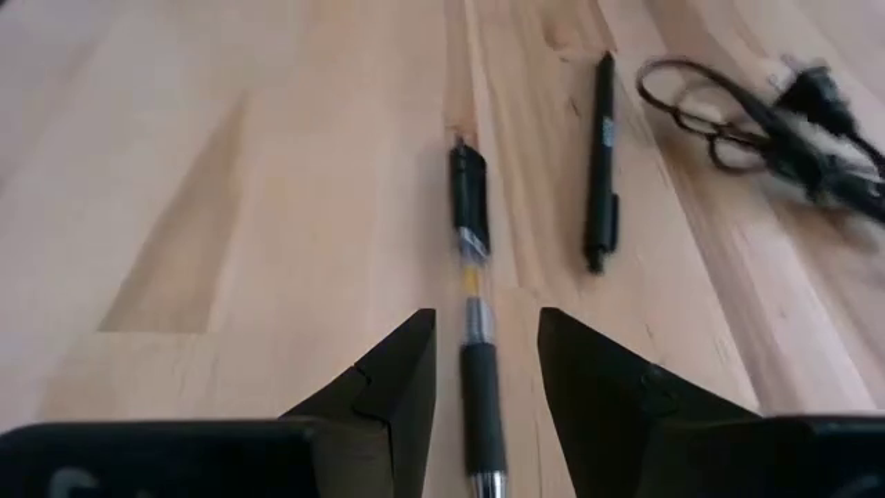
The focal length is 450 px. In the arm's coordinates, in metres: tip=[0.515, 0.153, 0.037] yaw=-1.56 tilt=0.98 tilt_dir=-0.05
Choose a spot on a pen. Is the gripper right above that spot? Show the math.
Pen: pixel (484, 430)
Where the gripper would land: (476, 374)
Offset right in the image ≈ 0.002 m
Offset up in the image ≈ -0.016 m
Image right, in the arm's axes = (cos(yaw), sin(yaw)) = (cos(-1.56), sin(-1.56)) = (0.011, -1.000)
Image up, in the arm's axes = (-sin(yaw), cos(yaw)) = (1.000, 0.011)
Move = offset right × image right + offset up × image up = 0.002 × (0.011, -1.000) + (-0.016) × (1.000, 0.011) = (-0.016, -0.002) m
Target = tip + move = (0.515, 0.153) + (-0.016, -0.002) = (0.499, 0.151) m
Distance to move = √((-0.016)² + (-0.002)²) = 0.016 m
Lined up (within 0.02 m)? 0.016 < 0.02, so yes
